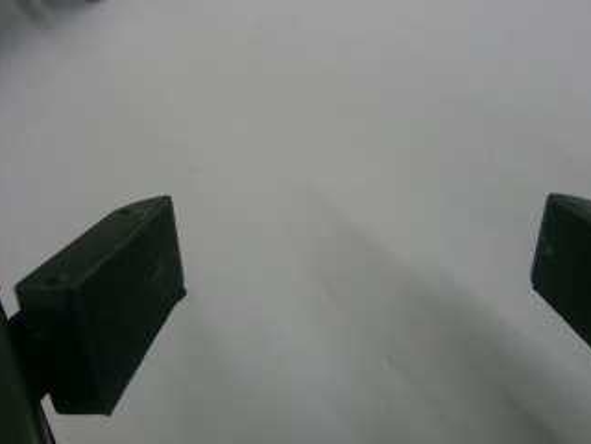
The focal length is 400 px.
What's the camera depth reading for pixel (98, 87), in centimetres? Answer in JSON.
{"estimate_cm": 25.5}
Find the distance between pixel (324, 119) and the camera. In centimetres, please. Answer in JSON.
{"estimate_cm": 18.6}
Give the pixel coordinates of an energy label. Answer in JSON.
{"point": null}
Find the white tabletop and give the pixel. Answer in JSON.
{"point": [351, 147]}
